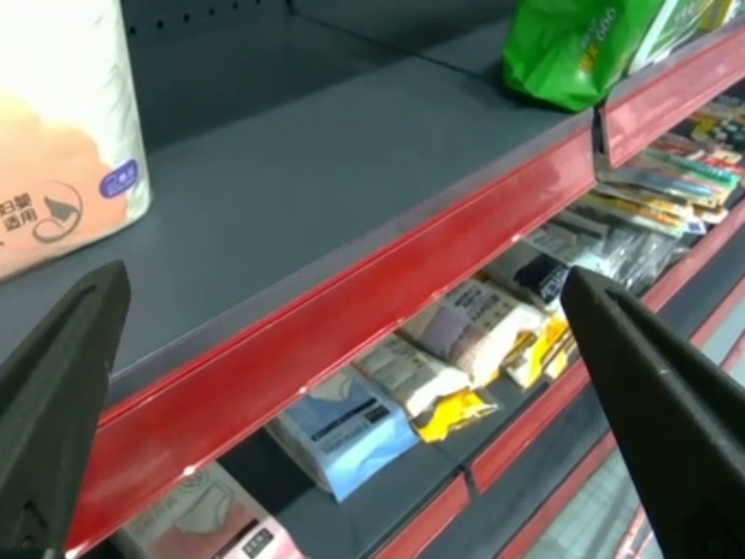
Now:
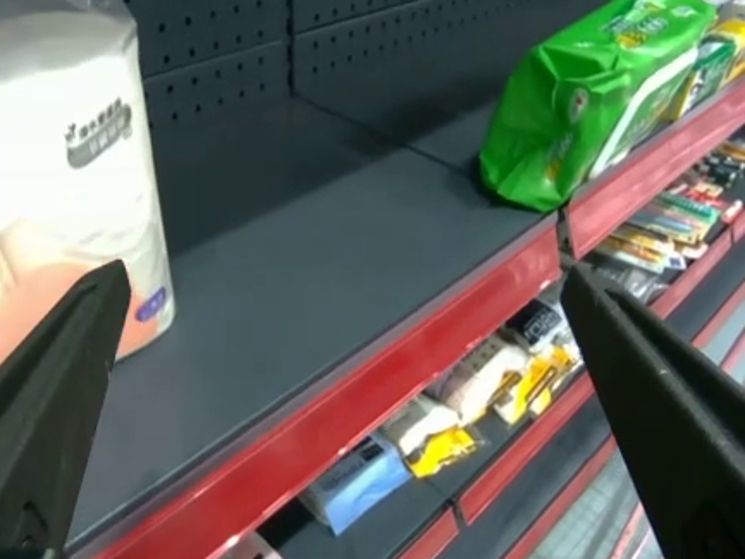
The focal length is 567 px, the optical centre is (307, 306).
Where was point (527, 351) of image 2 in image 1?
[542, 310]
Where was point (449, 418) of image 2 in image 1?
[460, 380]
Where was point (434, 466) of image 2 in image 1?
[443, 431]
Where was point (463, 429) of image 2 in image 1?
[474, 392]
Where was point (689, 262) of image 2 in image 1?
[709, 227]
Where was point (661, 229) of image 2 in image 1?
[679, 193]
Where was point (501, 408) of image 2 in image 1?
[515, 371]
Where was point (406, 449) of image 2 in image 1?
[414, 411]
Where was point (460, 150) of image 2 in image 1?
[478, 57]
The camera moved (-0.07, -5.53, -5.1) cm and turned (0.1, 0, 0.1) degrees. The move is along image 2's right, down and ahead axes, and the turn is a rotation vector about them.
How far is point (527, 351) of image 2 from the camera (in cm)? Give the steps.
In image 1: (542, 310)
Lens distortion: small
Corrected for the turn = (542, 310) rotated by (-0.1, 0, -0.1) degrees = (542, 311)
Parallax in y = 311 - 351 = -40 px
Pixels from centre = 311 - 306 = 5 px
Depth = (focal length * move down - pixels from centre * move ahead) / parallax = (567 * (-5.53) - 5 * (-5.1)) / (-40) = (-3135.51 - (-25.5)) / (-40) = -3110.01 / (-40) = 77.8 cm
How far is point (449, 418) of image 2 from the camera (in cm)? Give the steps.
In image 1: (460, 380)
Lens distortion: small
Corrected for the turn = (460, 380) rotated by (-0.1, 0, -0.1) degrees = (460, 381)
Parallax in y = 381 - 418 = -37 px
Pixels from centre = 381 - 306 = 75 px
Depth = (focal length * move down - pixels from centre * move ahead) / parallax = (567 * (-5.53) - 75 * (-5.1)) / (-37) = (-3135.51 - (-382.5)) / (-37) = -2753.01 / (-37) = 74.4 cm
